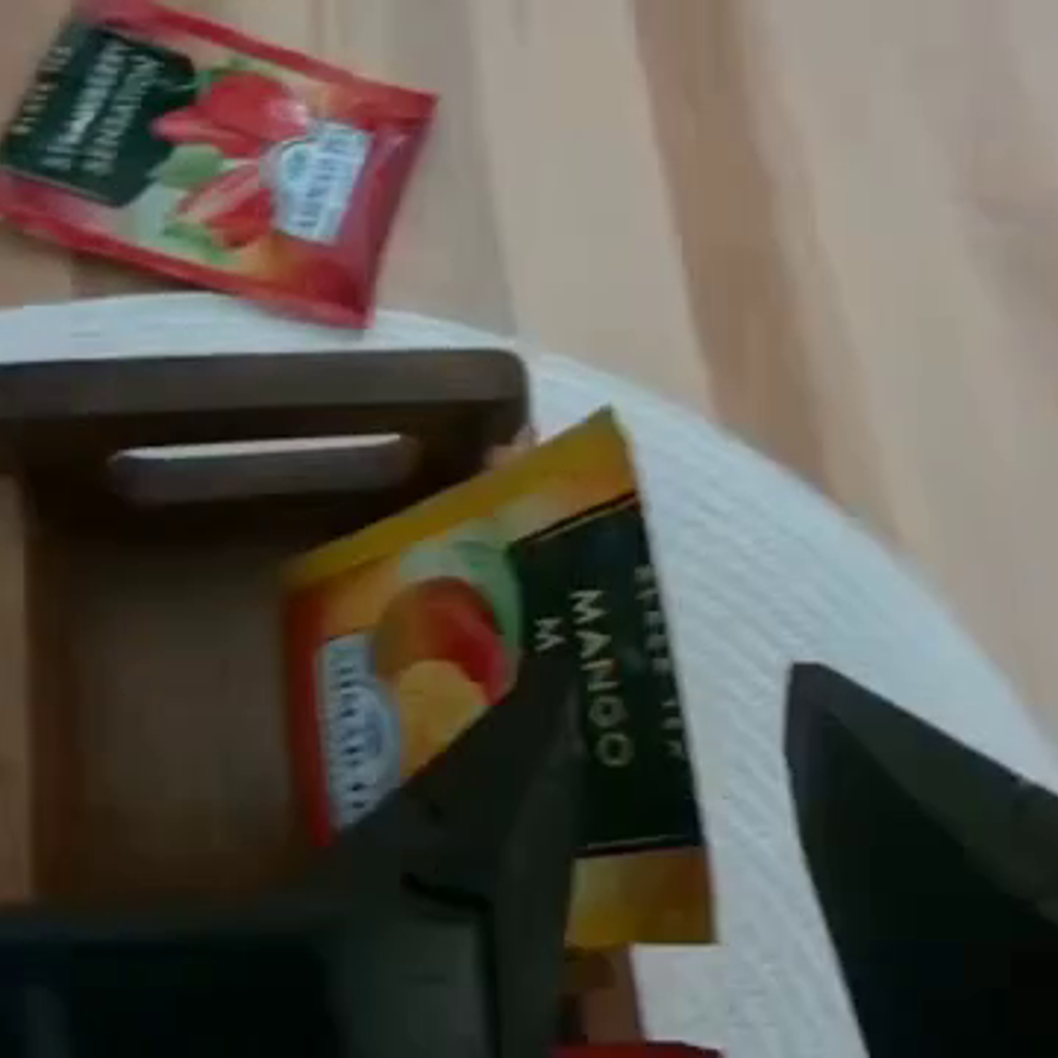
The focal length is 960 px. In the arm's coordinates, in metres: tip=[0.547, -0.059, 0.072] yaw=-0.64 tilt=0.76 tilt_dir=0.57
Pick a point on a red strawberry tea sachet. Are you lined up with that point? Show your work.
Red strawberry tea sachet: pixel (207, 157)
Where the gripper would land if lowered vertically: (668, 701)
Offset right in the picture ≈ -0.069 m
Offset up in the picture ≈ 0.118 m
Picture right, in the arm's axes = (cos(yaw), sin(yaw)) = (cos(-0.64), sin(-0.64)) = (0.802, -0.597)
Picture up, in the arm's axes = (-sin(yaw), cos(yaw)) = (0.597, 0.802)
Move = offset right · picture right + offset up · picture up = -0.069 · (0.802, -0.597) + 0.118 · (0.597, 0.802) = (0.015, 0.136) m
New position = tip + move = (0.547, -0.059) + (0.015, 0.136) = (0.562, 0.077) m
Length of the move = √(0.015² + 0.136²) = 0.137 m
Lined up (within 0.02 m)? 0.137 ≥ 0.02, so no
